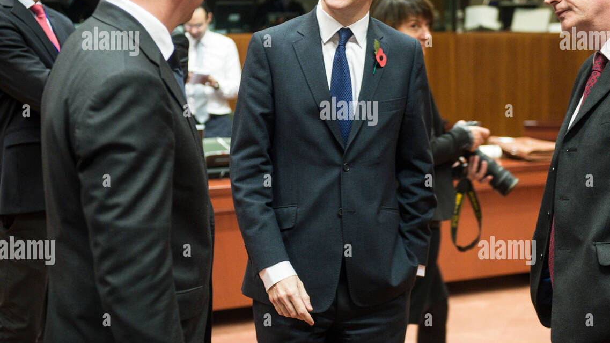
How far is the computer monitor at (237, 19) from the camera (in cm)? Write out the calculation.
Edges: (212, 10), (255, 10)
True size ≈ 36.8 cm
Size in pixels = 255 − 212 = 43 px
Focal length ≈ 680 px
Depth = focal length × true size / size in pixels = 680 × 36.8 / 43 = 582.0 cm
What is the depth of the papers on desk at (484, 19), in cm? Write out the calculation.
Edges: (464, 23), (501, 23)
True size ≈ 35.4 cm
Size in pixels = 501 − 464 = 37 px
Depth = focal length × true size / size in pixels = 680 × 35.4 / 37 = 650.6 cm
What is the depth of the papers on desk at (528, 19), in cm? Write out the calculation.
Edges: (512, 19), (550, 19)
True size ≈ 36.7 cm
Size in pixels = 550 − 512 = 38 px
Depth = focal length × true size / size in pixels = 680 × 36.7 / 38 = 656.7 cm
